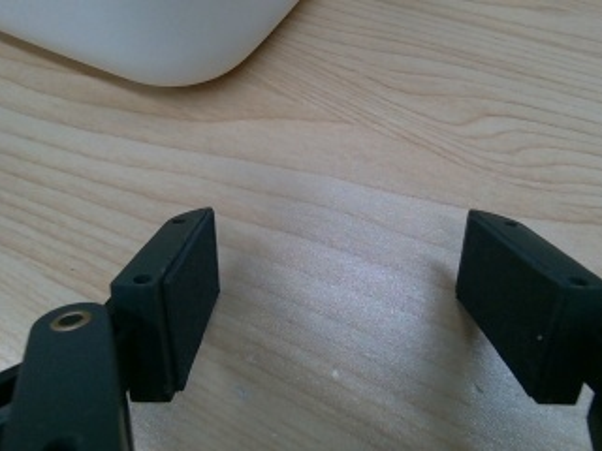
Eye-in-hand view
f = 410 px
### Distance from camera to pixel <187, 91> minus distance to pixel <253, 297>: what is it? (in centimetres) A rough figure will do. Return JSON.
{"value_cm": 4}

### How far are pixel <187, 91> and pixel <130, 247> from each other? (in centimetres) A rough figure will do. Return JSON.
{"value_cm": 6}

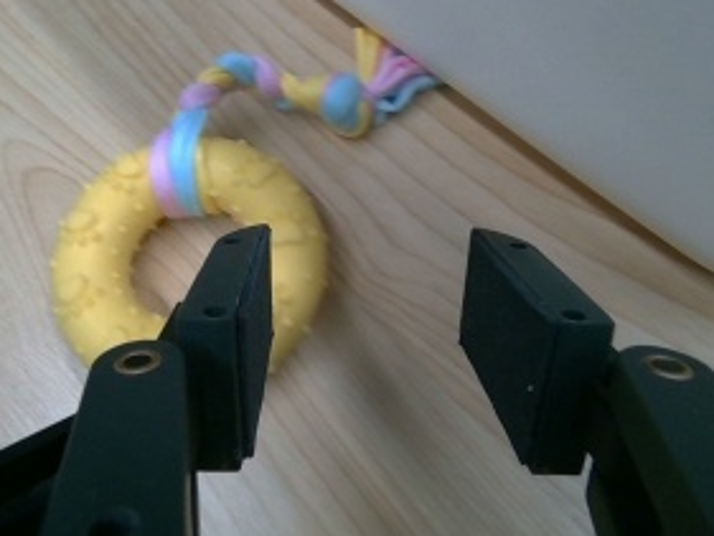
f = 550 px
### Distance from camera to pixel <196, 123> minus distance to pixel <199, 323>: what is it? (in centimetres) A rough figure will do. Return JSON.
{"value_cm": 7}

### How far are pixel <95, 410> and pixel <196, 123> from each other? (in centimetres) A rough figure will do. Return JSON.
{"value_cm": 10}

